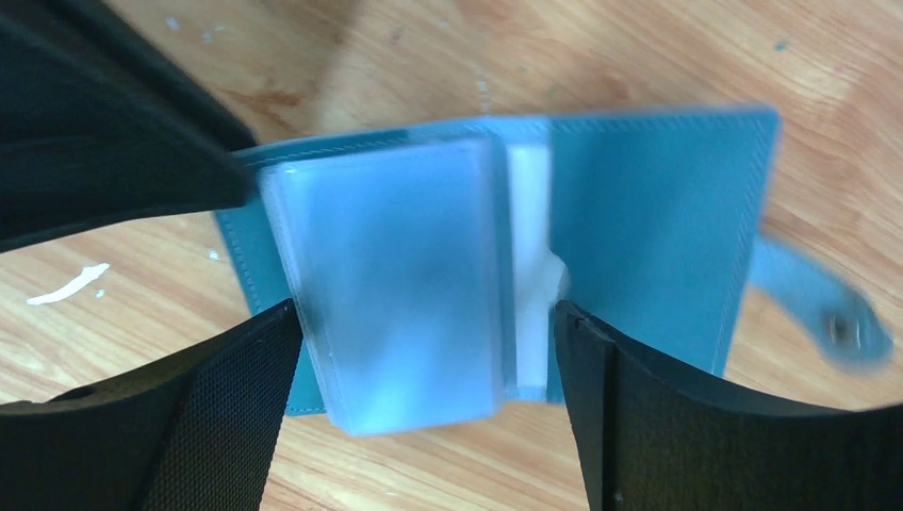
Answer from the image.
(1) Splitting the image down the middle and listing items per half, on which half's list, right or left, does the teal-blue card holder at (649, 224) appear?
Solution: right
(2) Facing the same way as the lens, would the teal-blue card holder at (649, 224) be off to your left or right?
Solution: right
